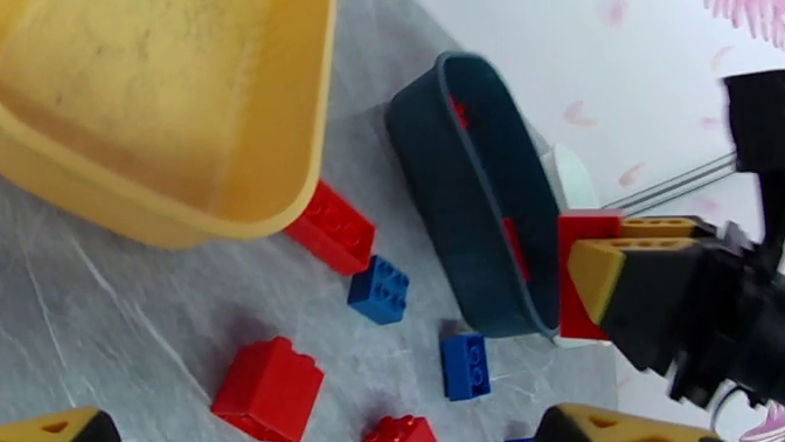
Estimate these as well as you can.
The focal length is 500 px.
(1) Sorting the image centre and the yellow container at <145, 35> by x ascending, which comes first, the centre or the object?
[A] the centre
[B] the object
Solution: B
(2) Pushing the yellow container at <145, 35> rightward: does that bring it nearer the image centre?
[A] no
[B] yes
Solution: B
